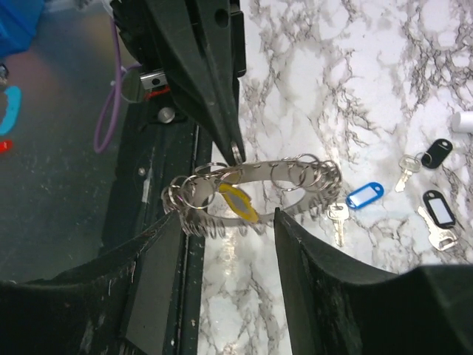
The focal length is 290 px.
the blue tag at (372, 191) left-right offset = 17.3 centimeters right
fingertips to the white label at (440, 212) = 30.2 centimeters
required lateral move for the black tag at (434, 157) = right
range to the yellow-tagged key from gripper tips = 3.7 centimeters
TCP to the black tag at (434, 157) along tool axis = 16.8 centimeters
